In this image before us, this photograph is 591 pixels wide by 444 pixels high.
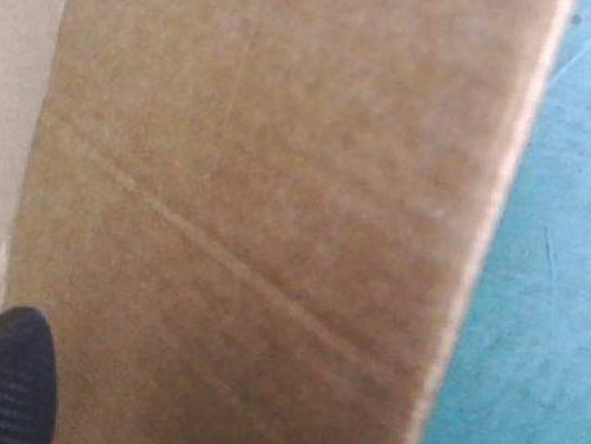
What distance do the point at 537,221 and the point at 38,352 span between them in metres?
0.13

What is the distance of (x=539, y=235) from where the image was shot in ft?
0.66

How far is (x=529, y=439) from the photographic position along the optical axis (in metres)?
0.21

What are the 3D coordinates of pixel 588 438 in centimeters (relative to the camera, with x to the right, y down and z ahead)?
(7.5, 5.5, 21.1)

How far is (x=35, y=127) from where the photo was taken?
202mm

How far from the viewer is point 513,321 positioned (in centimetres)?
20.6

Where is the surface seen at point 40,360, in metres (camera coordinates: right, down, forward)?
(-0.036, 0.019, 0.119)

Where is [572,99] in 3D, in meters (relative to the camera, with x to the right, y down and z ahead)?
(0.066, -0.029, 0.191)

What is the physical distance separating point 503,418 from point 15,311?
13.7 cm

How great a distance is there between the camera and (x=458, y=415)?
0.21 m

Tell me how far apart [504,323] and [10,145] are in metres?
0.13

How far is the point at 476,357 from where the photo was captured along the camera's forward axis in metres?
0.21

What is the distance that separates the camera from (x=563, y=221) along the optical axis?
198 mm

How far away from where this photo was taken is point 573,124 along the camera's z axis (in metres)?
0.19

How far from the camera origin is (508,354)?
20.8cm

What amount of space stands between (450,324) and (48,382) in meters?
0.07
